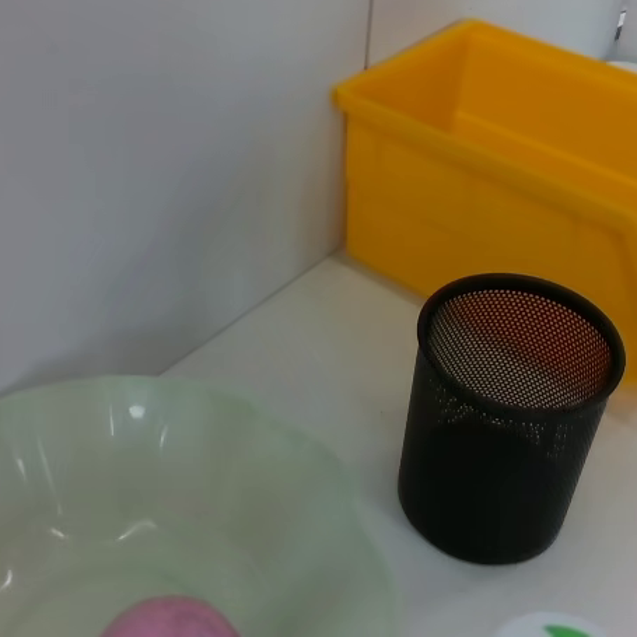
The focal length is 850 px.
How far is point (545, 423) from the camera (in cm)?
32.1
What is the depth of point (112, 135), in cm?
36.2
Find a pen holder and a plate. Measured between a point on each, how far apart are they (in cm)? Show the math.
Pen holder: at (507, 426), depth ≈ 32.4 cm
Plate: at (100, 440), depth ≈ 37.5 cm
Offset across the image ≈ 16.8 cm
Depth offset = 37.5 − 32.4 = 5.1 cm
Straight-line distance = √(offset across the image² + depth offset²) = √(16.8² + 5.1²) = 17.6 cm
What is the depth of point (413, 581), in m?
0.37
